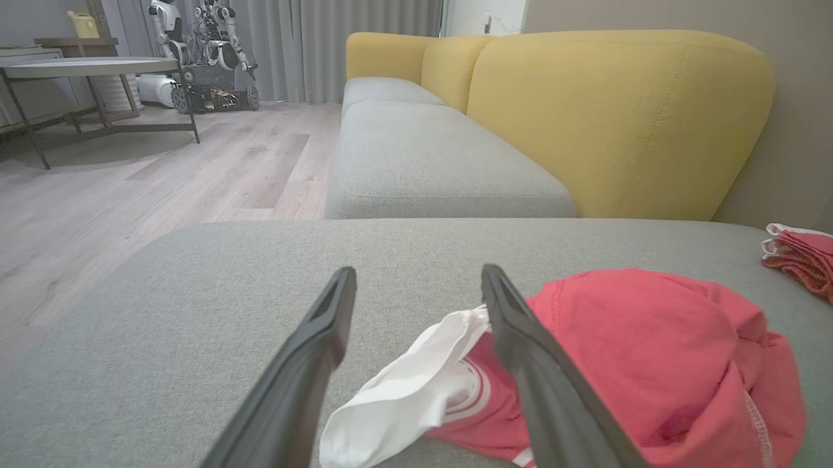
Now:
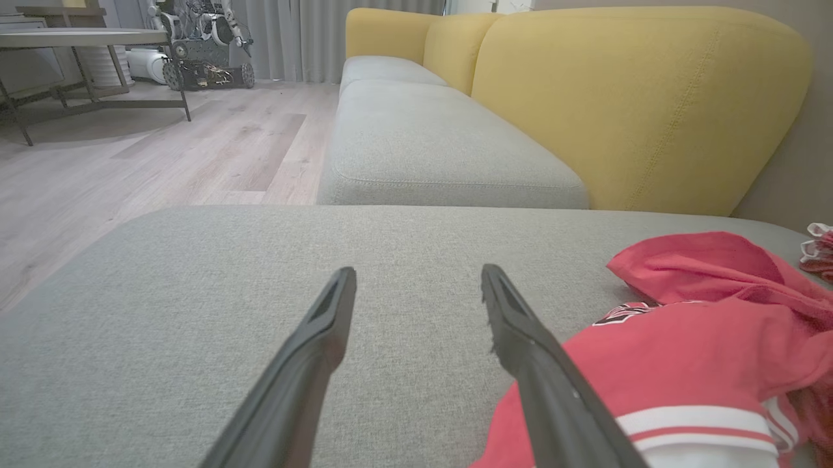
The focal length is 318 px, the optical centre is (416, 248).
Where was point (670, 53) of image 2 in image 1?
[642, 74]
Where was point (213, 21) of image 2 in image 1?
[220, 47]
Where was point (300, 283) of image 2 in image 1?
[317, 284]
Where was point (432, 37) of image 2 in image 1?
[428, 58]
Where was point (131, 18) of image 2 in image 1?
[141, 46]
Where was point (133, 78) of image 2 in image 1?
[142, 102]
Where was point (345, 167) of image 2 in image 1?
[350, 185]
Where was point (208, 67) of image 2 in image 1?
[215, 91]
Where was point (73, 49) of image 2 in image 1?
[87, 78]
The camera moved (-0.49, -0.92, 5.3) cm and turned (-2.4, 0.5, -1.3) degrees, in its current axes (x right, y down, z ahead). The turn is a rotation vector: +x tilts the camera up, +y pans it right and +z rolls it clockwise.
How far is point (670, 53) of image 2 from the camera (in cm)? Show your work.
Match in image 1: (642, 74)
Lens distortion: too large to triangulate
Depth ≈ 55.4 cm
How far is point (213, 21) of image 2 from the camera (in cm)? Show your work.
Match in image 1: (220, 47)
Lens distortion: too large to triangulate
Depth ≈ 256.4 cm
